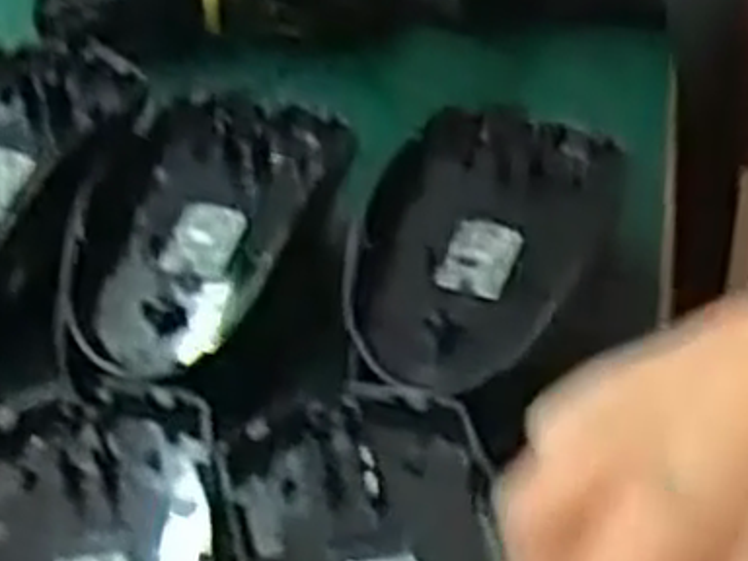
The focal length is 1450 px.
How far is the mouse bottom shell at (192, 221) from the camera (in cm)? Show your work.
Endpoints: (292, 107), (110, 374)
Physical size ≈ 9.0 cm
Apparent size = √((292 − 110)² + (374 − 107)²) = 323 px
Depth = focal length × physical size / apparent size = 1450 × 9.0 / 323 = 40.4 cm
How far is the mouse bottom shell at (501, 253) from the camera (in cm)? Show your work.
Endpoints: (464, 108), (464, 397)
Physical size ≈ 7.6 cm
Apparent size = 397 − 108 = 289 px
Depth = focal length × physical size / apparent size = 1450 × 7.6 / 289 = 38.1 cm
